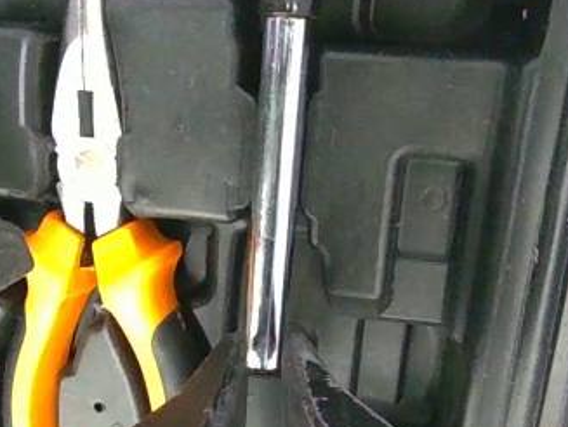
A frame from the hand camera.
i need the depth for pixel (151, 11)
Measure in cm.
about 14.7 cm
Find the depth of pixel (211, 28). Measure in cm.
about 14.5 cm
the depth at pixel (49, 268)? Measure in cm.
about 16.5 cm
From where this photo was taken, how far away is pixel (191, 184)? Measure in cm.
about 15.3 cm
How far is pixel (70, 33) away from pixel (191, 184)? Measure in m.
about 0.044 m
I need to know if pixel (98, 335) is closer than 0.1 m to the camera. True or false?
false
